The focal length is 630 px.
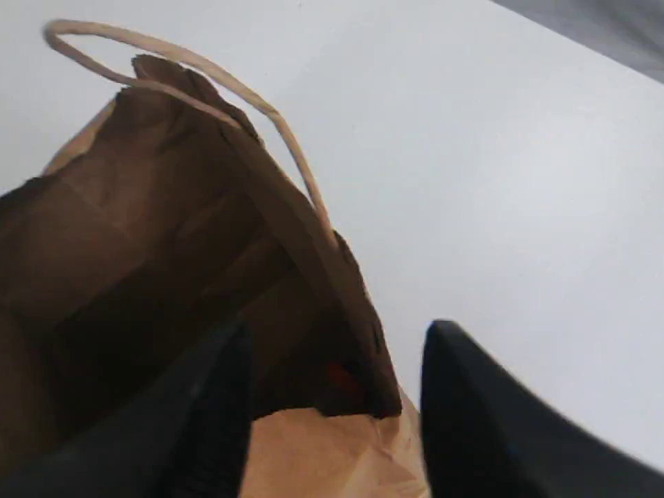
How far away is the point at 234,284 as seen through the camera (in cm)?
43.1

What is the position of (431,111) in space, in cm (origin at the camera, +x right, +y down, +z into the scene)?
(8.7, -12.0, 54.2)

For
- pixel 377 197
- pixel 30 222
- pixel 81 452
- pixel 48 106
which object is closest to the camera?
pixel 81 452

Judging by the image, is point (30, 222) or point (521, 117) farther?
point (521, 117)

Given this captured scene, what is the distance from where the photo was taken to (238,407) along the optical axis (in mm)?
107

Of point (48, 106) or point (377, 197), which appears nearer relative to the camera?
point (377, 197)

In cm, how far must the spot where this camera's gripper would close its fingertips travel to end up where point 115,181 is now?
23.6

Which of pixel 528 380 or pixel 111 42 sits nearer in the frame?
pixel 528 380

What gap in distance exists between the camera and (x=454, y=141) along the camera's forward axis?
0.527 metres

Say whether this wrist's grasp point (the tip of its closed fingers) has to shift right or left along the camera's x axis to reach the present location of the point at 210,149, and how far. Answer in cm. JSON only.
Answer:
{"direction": "left", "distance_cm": 6.7}

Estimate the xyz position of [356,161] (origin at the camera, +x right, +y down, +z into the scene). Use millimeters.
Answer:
(21, -76, 540)

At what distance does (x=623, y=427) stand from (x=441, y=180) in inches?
8.70

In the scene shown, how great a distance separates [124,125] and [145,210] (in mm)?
59

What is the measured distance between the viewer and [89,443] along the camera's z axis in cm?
7.6

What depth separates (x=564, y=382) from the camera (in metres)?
0.444

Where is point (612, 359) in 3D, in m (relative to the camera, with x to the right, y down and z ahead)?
(0.194, 0.076, 0.441)

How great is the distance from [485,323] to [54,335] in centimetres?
29.2

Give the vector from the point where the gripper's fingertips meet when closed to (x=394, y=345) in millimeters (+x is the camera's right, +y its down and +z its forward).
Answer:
(46, 50, 355)

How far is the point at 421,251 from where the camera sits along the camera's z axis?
0.499 m

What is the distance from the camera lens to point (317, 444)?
0.213 meters

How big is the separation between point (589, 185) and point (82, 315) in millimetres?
374

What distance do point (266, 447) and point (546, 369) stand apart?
29.4 centimetres

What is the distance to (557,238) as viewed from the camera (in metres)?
0.479

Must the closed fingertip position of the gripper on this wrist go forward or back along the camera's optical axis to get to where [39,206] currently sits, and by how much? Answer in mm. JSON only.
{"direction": "forward", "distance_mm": 186}

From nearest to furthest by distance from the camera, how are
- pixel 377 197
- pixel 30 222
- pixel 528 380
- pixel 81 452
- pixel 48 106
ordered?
pixel 81 452 < pixel 30 222 < pixel 528 380 < pixel 377 197 < pixel 48 106

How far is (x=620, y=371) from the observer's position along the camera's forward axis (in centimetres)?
43.8

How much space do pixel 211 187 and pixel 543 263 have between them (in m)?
0.259
